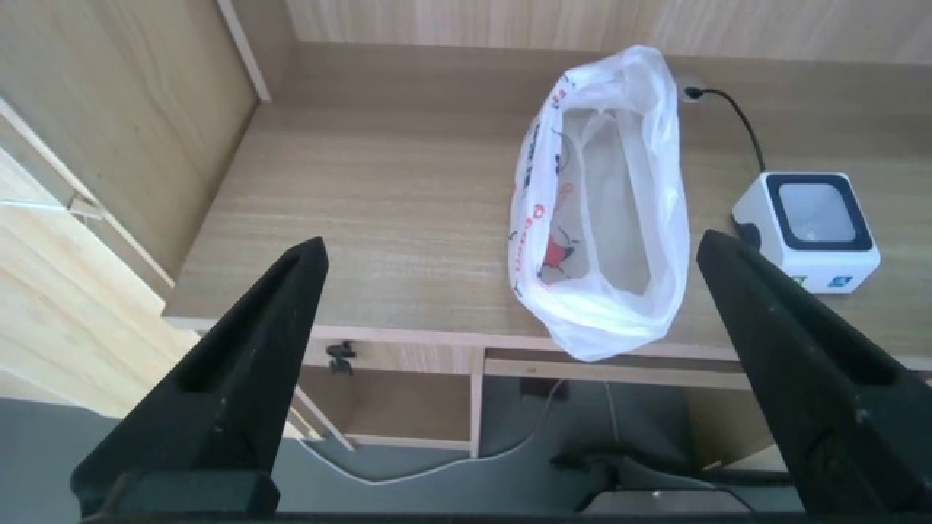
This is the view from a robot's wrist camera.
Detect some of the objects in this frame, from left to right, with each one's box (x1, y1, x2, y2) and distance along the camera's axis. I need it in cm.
1. white plastic bag: [508, 47, 690, 361], 50.7 cm
2. white barcode scanner box: [732, 172, 881, 294], 46.1 cm

